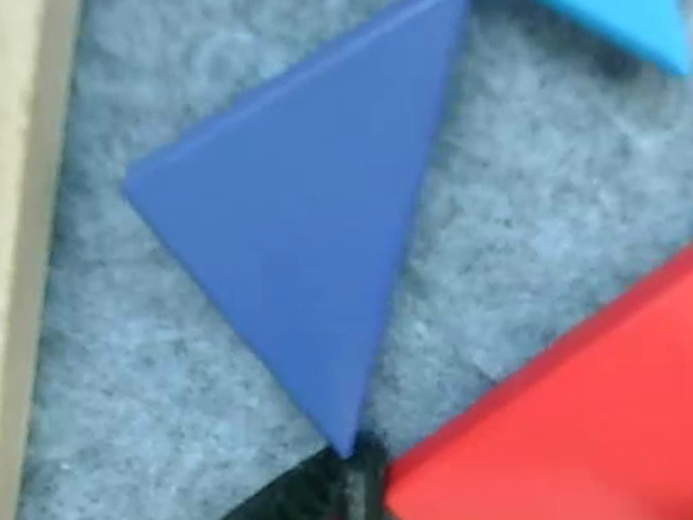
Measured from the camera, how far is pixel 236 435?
4.63 inches

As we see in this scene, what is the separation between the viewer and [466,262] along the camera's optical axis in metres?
0.103

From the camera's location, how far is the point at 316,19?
3.78 inches

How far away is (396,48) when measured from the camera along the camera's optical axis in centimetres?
8.6

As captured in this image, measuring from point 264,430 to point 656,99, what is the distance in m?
0.072

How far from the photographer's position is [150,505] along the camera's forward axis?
12.4 centimetres

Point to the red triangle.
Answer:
[614,427]

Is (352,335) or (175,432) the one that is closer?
(352,335)

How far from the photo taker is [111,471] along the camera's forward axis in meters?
0.123

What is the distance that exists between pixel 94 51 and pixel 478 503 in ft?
0.252

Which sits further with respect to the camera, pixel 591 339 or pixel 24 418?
pixel 24 418

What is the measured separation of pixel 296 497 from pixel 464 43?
62 mm

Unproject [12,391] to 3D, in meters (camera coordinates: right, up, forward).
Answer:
(-0.046, -0.018, 0.112)

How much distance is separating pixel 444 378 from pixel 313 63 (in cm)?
4.8

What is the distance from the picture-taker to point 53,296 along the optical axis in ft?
0.374

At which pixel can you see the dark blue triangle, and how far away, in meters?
[296, 203], 0.093 meters

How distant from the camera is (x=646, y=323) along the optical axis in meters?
0.091

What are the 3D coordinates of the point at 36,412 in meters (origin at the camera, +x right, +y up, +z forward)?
(-0.046, -0.023, 0.121)
